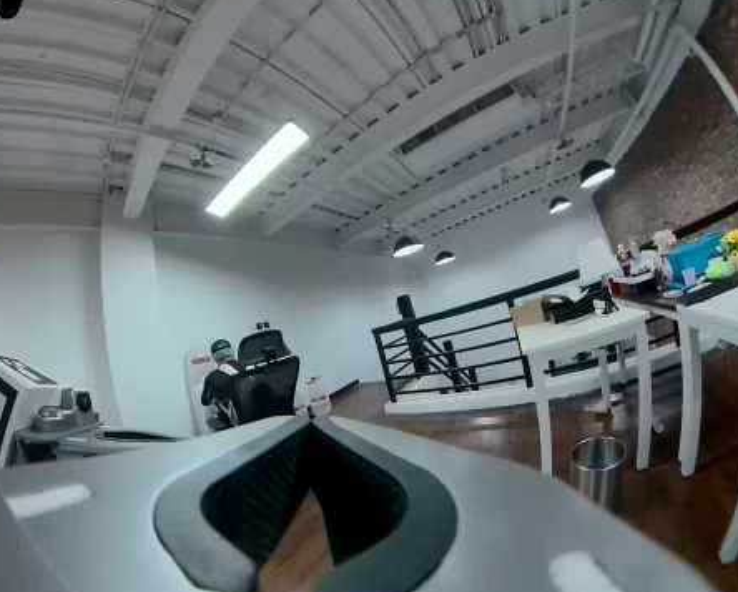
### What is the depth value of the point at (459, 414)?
Roughly 2.30m.

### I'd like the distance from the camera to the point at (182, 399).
Approximately 1.96m.

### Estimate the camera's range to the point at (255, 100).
Depth: 1.57m.

